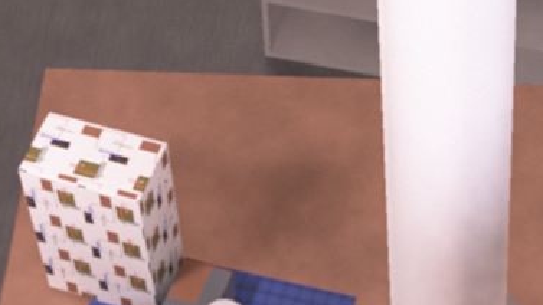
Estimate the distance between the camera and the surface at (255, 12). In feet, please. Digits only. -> 9
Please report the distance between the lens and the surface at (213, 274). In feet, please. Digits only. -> 5
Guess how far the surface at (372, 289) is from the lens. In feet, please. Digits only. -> 5
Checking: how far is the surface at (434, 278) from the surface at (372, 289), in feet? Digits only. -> 1
